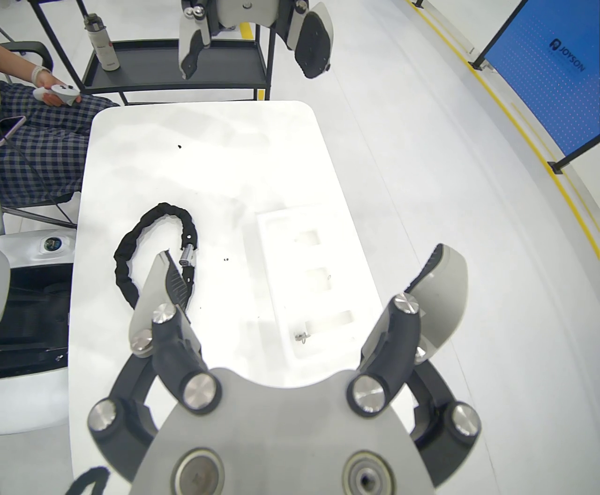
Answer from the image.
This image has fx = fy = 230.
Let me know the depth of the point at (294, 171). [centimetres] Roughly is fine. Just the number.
57
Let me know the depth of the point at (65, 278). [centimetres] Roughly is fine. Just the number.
67
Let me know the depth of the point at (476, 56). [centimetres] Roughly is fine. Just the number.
223
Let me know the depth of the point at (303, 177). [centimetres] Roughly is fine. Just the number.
56
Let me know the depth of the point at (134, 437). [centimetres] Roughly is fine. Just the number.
6
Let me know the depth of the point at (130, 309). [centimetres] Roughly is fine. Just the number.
40
